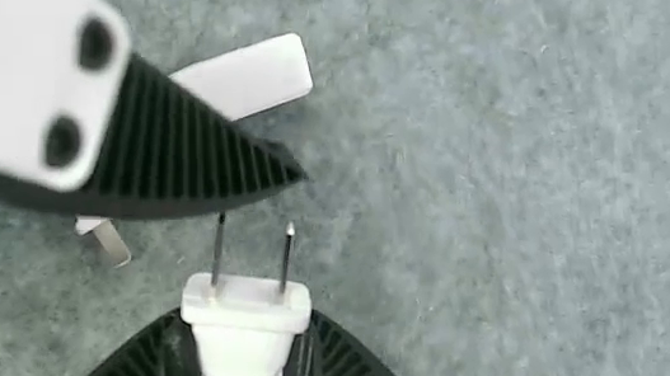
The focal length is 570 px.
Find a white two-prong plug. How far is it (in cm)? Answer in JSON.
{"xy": [247, 320], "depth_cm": 12.2}
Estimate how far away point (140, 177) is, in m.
0.088
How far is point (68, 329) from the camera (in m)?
0.201
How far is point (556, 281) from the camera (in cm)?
26.3
